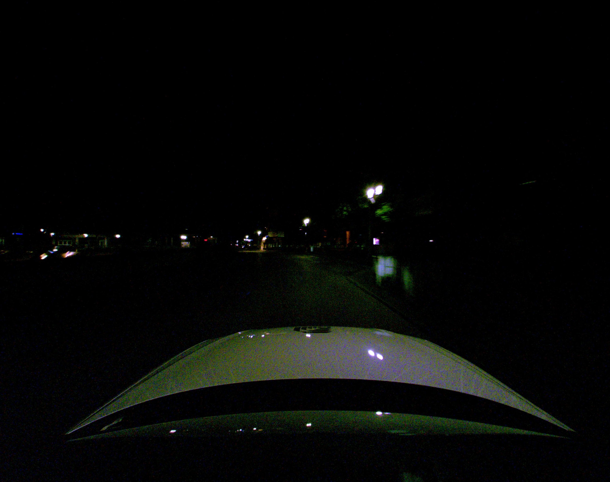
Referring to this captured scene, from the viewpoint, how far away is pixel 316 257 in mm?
22637

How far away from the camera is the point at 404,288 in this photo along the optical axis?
6.70 metres

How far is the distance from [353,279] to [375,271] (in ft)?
3.97

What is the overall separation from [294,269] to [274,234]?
4031 cm

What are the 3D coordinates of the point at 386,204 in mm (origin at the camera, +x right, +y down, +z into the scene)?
(6266, -2828, 18464)

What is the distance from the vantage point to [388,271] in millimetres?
9253

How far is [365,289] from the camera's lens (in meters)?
6.97

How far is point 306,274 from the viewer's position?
11.0 meters

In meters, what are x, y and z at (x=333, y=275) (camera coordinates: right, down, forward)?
(1.09, 1.60, 10.37)

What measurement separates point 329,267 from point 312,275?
125 inches

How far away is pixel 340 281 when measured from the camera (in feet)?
28.7

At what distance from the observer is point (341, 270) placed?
11960 millimetres

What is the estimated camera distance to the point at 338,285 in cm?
803

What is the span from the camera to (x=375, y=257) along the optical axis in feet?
30.4

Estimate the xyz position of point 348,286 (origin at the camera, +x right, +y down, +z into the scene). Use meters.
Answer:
(1.34, 1.57, 7.73)
